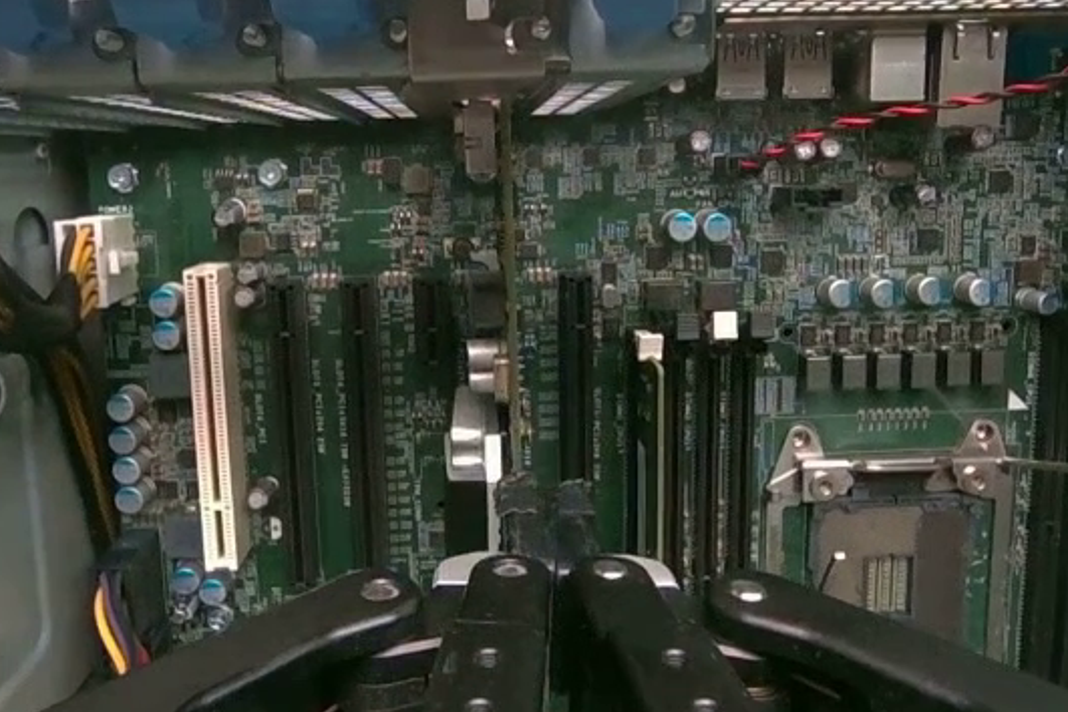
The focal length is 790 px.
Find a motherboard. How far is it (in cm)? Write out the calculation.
Pixel: (401, 332)
Opposite edges: (108, 330), (1041, 357)
Size in pixels = √((1041 − 108)² + (357 − 330)²) = 933 px
True size ≈ 27.6 cm
Depth = focal length × true size ÷ size in pixels = 790 × 27.6 ÷ 933 = 23.4 cm
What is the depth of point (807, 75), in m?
0.209
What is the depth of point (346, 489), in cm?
23.5
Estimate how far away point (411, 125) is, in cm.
22.2
